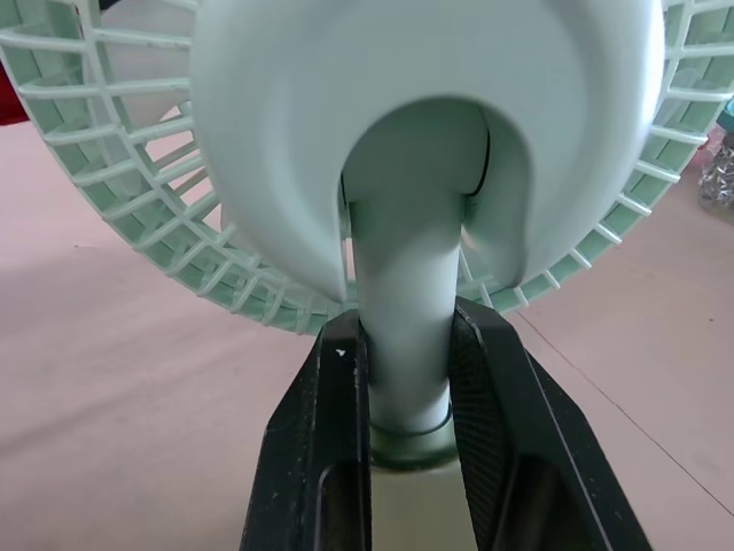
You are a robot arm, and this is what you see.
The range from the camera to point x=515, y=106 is 2.1 inches.
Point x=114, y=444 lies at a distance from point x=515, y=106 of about 9.2 inches.
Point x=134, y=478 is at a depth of 7.8 inches.
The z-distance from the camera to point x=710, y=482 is 7.4 inches.
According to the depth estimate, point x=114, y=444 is 8.4 inches from the camera.
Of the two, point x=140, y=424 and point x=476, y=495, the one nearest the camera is point x=476, y=495.
